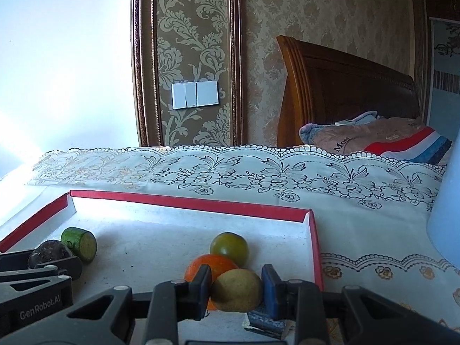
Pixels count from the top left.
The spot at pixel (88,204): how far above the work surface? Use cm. 1.6
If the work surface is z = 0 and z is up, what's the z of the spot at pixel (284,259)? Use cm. 0.0
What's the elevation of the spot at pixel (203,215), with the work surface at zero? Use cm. 1.8
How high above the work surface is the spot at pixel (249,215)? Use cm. 2.2
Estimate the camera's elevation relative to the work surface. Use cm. 16.2
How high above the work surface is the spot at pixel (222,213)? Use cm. 2.2
